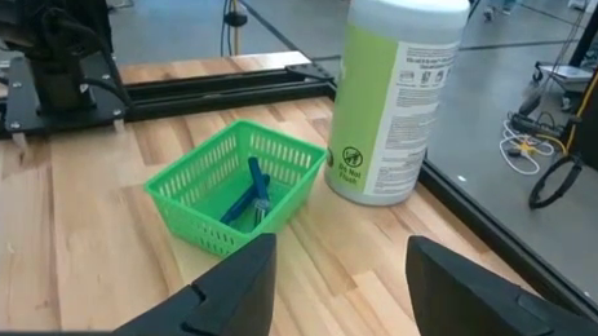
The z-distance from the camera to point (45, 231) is 38.4 cm.
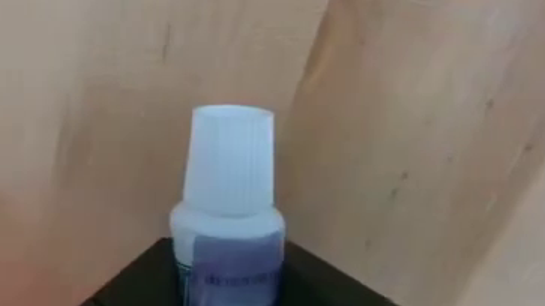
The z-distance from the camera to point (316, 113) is 9.7 cm.
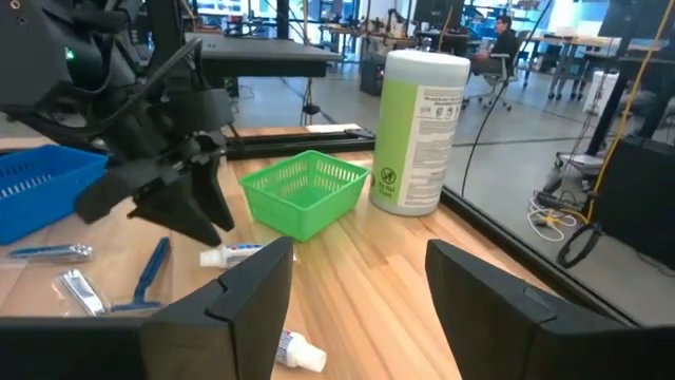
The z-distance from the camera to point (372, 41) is 473.0 cm.
